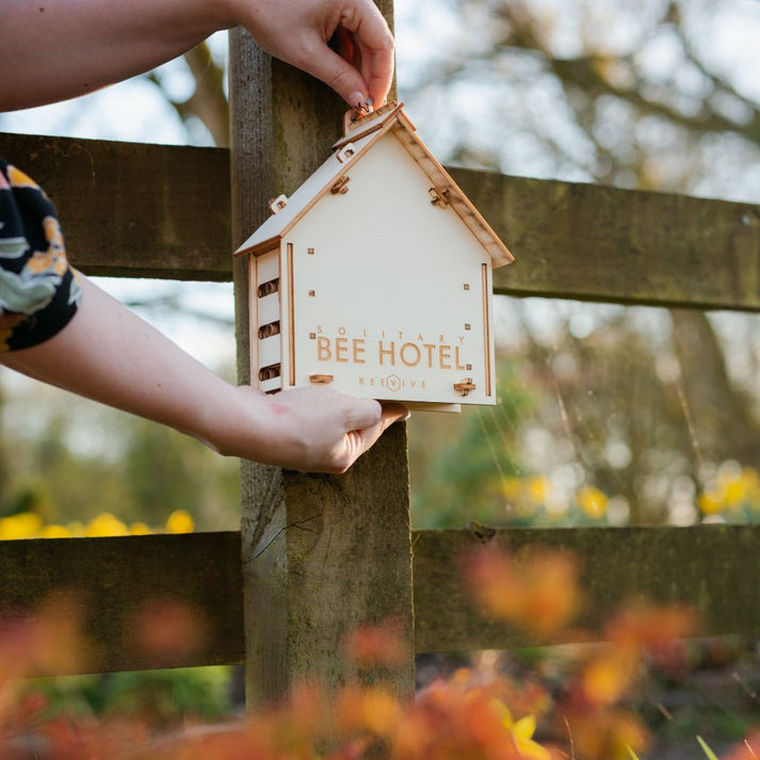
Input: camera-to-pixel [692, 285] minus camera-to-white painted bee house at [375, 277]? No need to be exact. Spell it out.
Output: thirty-two centimetres
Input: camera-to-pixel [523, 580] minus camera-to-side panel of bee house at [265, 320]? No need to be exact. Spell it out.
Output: nineteen centimetres
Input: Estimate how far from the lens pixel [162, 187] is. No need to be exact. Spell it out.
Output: one hundred seventeen centimetres
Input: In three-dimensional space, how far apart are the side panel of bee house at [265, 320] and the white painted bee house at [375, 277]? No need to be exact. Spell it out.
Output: eight centimetres
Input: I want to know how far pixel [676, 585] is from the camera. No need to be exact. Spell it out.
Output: one hundred thirty-four centimetres
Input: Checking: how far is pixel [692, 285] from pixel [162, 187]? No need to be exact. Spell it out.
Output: forty-nine centimetres
